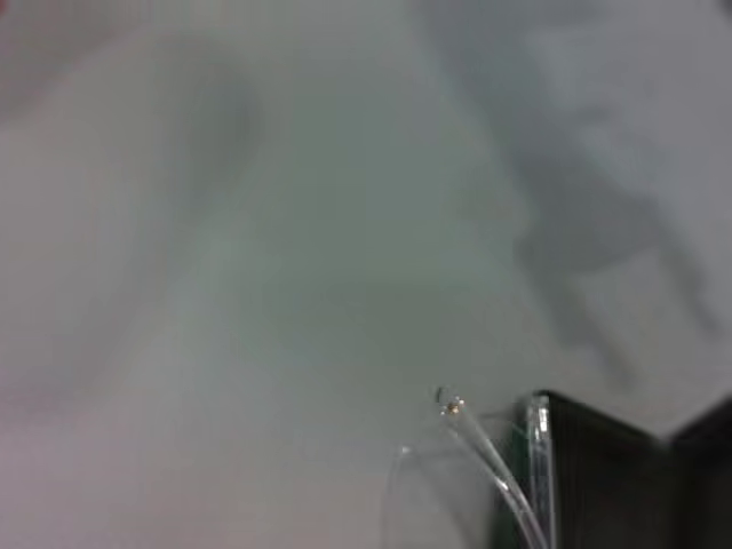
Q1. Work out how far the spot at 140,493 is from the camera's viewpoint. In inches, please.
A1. Its depth is about 9.4 in.

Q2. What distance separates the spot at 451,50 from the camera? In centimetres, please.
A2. It's 37.2 cm away.

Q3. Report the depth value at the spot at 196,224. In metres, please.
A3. 0.279 m from the camera.

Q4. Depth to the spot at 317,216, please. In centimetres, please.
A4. 30.2 cm.

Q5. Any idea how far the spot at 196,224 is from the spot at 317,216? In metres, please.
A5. That's roughly 0.052 m.

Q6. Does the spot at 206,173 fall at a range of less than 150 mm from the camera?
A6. No

